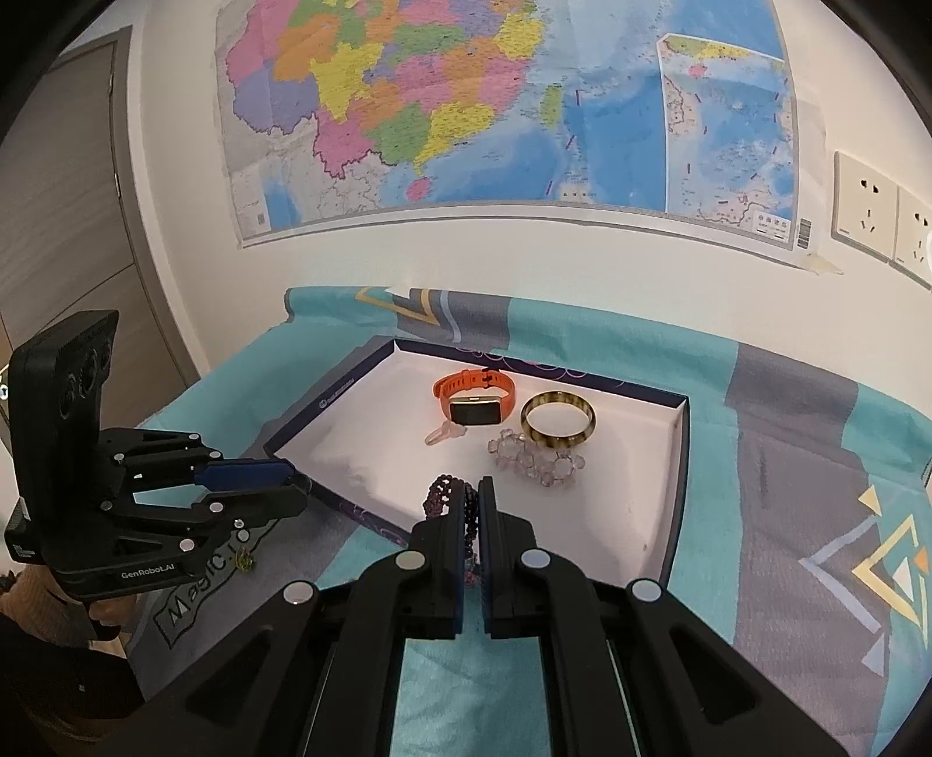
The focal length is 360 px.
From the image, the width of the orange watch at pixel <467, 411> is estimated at 2.5 in.
